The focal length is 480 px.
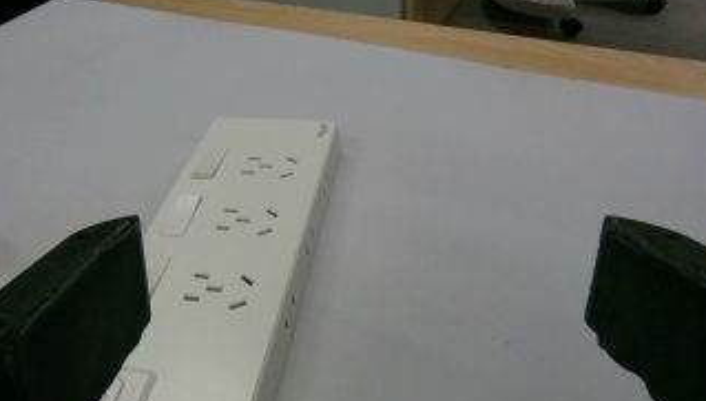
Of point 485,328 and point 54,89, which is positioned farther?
point 54,89

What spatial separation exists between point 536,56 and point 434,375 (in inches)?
13.14

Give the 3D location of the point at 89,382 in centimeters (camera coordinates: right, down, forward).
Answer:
(-3.9, 2.7, 6.9)

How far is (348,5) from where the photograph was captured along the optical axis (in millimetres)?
1574

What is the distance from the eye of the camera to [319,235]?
27.3 cm

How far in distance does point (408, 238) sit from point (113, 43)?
1.285 feet

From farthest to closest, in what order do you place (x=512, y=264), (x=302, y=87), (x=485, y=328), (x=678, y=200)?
(x=302, y=87) → (x=678, y=200) → (x=512, y=264) → (x=485, y=328)

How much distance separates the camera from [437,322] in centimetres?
23.0

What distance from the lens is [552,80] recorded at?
373 mm

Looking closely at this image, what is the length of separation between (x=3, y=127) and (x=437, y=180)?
13.88 inches

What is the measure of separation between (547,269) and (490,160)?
8.8cm

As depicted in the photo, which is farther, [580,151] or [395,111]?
[395,111]

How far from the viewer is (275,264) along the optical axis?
229mm

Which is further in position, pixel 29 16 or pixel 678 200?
pixel 29 16

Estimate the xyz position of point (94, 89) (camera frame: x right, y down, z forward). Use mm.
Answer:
(-230, -98, 411)

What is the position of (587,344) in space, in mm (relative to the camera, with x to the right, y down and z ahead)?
(103, 63, 218)

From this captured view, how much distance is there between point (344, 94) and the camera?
378 millimetres

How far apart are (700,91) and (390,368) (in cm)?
34.1

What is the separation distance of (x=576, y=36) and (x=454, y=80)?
5.018 feet

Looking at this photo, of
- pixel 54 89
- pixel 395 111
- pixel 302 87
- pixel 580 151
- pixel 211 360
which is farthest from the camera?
pixel 54 89

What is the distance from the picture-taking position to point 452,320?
23.0 cm

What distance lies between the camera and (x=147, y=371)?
7.51 inches

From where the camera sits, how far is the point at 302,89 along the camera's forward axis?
0.39m
